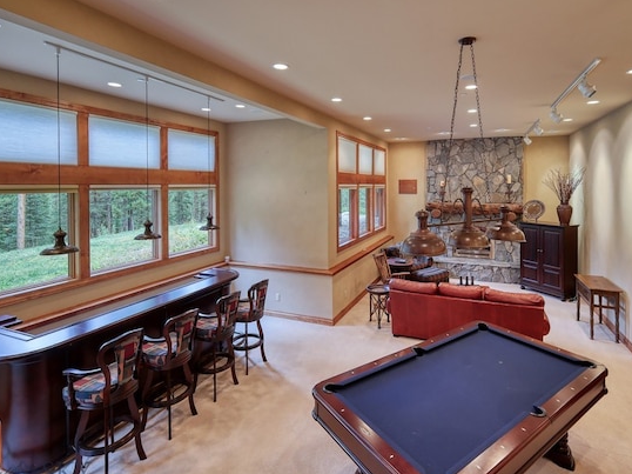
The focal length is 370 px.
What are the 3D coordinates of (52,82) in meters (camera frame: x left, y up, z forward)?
(2.81, 1.65, 3.94)

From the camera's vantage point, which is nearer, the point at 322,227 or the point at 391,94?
the point at 391,94

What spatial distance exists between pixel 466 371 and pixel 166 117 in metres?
5.05

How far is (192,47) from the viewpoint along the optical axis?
9.83 ft

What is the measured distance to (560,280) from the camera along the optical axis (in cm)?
717

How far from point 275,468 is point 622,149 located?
590 centimetres

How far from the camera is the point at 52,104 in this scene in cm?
394

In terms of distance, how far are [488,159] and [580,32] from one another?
663 cm

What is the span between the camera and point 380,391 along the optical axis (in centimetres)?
255

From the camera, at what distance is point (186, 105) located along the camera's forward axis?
5.15 m

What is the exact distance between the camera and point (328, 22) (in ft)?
8.14

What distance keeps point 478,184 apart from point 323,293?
532 centimetres

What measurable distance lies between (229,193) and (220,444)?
4.31m

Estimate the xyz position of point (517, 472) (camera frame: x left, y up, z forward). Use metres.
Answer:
(-1.06, -1.23, 1.96)

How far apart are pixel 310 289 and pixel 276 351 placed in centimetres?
130

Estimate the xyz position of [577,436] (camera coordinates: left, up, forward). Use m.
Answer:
(-2.30, -1.75, 3.25)

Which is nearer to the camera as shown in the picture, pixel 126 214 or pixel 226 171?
pixel 126 214

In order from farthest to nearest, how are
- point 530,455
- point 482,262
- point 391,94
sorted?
point 482,262 → point 391,94 → point 530,455

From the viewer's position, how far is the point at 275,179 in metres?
6.26

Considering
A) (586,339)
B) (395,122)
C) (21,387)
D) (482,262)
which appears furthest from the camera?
(482,262)

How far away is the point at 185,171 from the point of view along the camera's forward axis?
5766mm

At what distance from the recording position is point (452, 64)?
330 centimetres

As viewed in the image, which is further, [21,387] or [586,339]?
[586,339]
